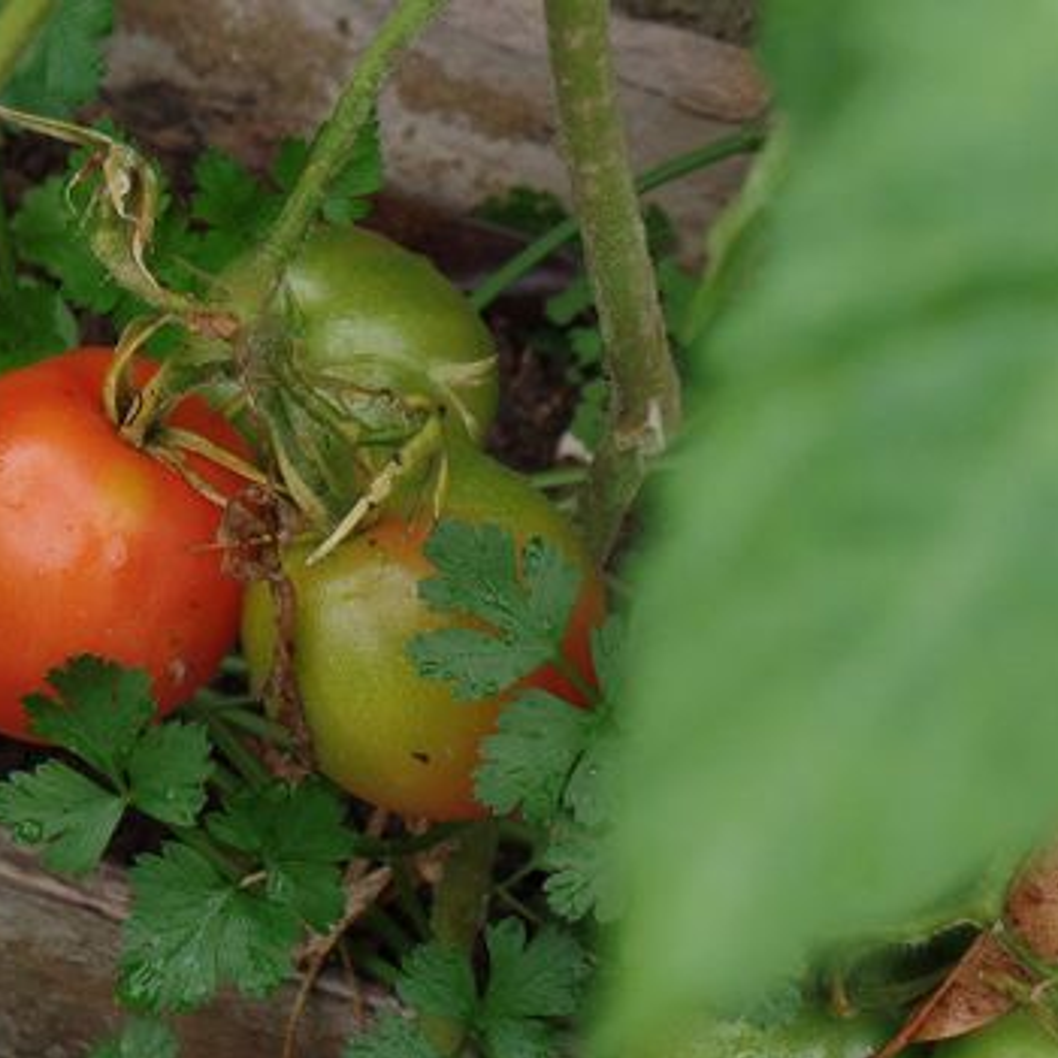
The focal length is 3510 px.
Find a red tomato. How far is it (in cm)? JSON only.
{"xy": [68, 548], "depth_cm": 60.5}
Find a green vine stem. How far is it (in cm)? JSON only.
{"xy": [642, 185], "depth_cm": 75.3}
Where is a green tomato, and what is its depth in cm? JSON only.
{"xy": [376, 633], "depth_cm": 62.1}
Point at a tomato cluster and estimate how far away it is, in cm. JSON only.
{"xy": [161, 563], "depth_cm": 61.4}
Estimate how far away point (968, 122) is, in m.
0.369
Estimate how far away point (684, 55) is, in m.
0.802
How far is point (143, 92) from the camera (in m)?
0.845
